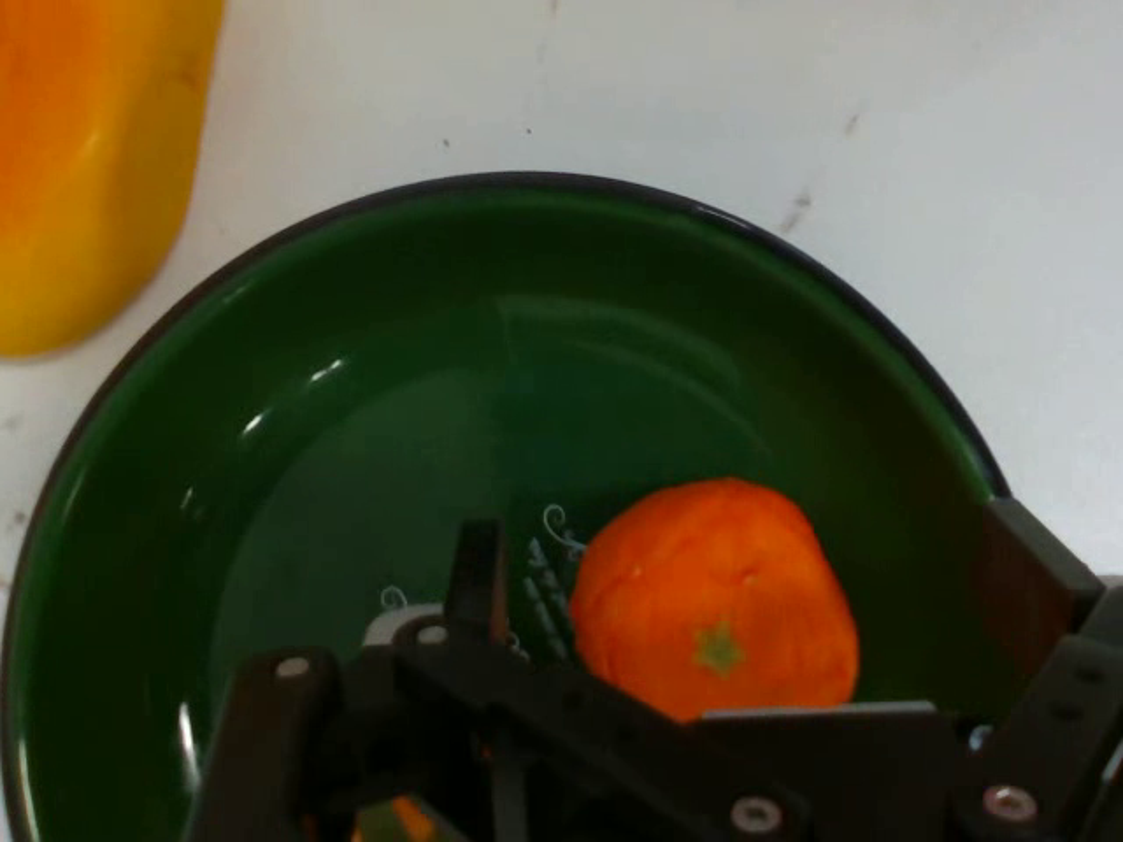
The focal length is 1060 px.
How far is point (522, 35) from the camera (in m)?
0.262
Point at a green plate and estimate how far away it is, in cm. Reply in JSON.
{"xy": [265, 369], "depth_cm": 24.5}
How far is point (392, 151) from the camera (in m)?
0.261
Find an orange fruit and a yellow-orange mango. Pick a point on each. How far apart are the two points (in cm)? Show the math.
Orange fruit: at (718, 599), depth: about 21.2 cm
Yellow-orange mango: at (86, 158), depth: about 22.4 cm
Difference in the image plane: about 15.9 cm
Depth difference = 22.4 - 21.2 = 1.2 cm
Total distance = sqrt(difference in the image plane^2 + depth difference^2) = sqrt(15.9^2 + 1.2^2) = 15.9 cm
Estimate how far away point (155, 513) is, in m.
0.242
